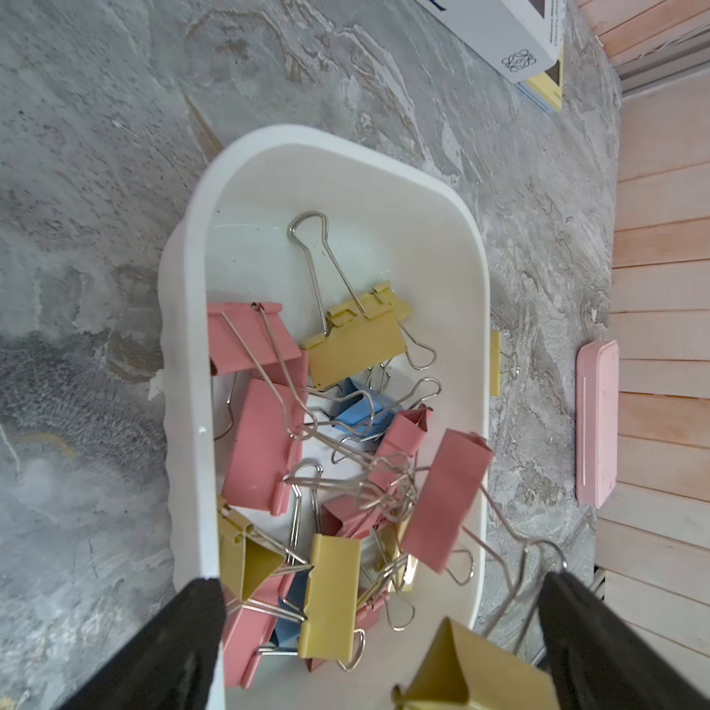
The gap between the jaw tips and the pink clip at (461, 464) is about 0.081 m.
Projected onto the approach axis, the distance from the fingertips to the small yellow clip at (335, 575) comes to 0.071 m.
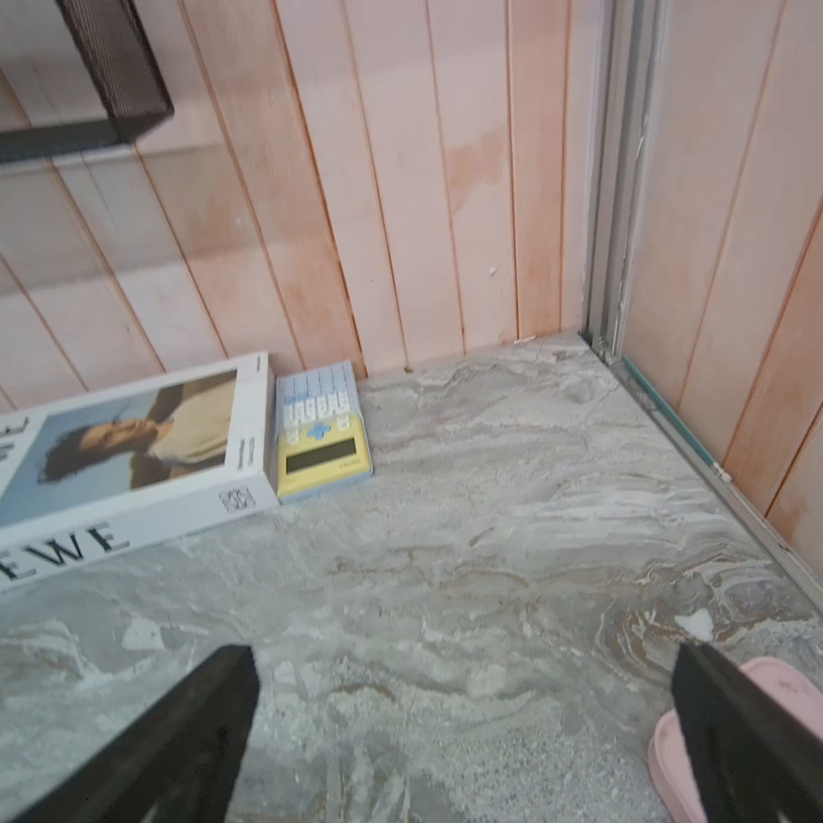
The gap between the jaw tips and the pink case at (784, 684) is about 0.220 m.
